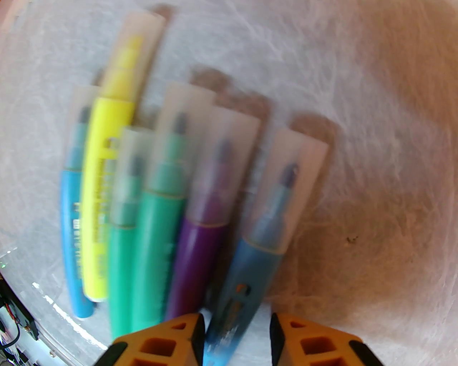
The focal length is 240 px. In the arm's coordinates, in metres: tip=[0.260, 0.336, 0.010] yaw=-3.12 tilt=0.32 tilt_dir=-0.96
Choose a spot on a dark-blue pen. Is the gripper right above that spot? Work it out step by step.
Dark-blue pen: pixel (246, 272)
Where the gripper would land: (236, 315)
Offset right in the image ≈ 0.005 m
Offset up in the image ≈ 0.027 m
Image right, in the arm's axes = (cos(yaw), sin(yaw)) = (cos(-3.12), sin(-3.12)) = (-1.000, -0.022)
Image up, in the arm's axes = (-sin(yaw), cos(yaw)) = (0.022, -1.000)
Move = offset right × image right + offset up × image up = 0.005 × (-1.000, -0.022) + 0.027 × (0.022, -1.000) = (-0.004, -0.027) m
New position = tip + move = (0.260, 0.336) + (-0.004, -0.027) = (0.256, 0.309) m
Length of the move = √((-0.004)² + (-0.027)²) = 0.027 m
Lined up (within 0.02 m)? 0.027 ≥ 0.02, so no
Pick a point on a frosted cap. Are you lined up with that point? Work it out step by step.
Frosted cap: pixel (286, 189)
Where the gripper would land: (236, 315)
Offset right in the image ≈ 0.016 m
Offset up in the image ≈ 0.054 m
Image right, in the arm's axes = (cos(yaw), sin(yaw)) = (cos(-3.12), sin(-3.12)) = (-1.000, -0.022)
Image up, in the arm's axes = (-sin(yaw), cos(yaw)) = (0.022, -1.000)
Move = offset right × image right + offset up × image up = 0.016 × (-1.000, -0.022) + 0.054 × (0.022, -1.000) = (-0.015, -0.054) m
New position = tip + move = (0.260, 0.336) + (-0.015, -0.054) = (0.245, 0.282) m
Length of the move = √((-0.015)² + (-0.054)²) = 0.056 m
Lined up (within 0.02 m)? 0.056 ≥ 0.02, so no
